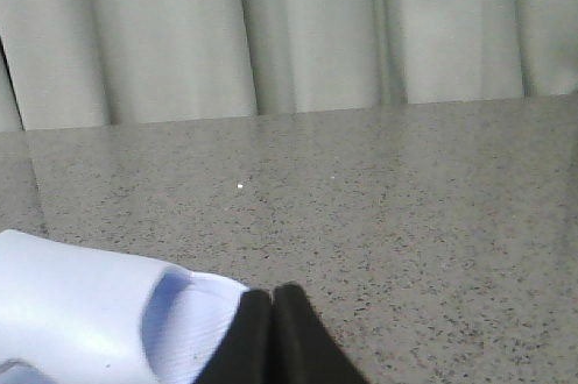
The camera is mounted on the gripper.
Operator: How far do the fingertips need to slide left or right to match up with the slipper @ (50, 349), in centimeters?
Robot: 8.0 centimeters left
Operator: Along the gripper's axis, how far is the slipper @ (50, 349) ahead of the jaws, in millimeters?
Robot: 74 millimeters
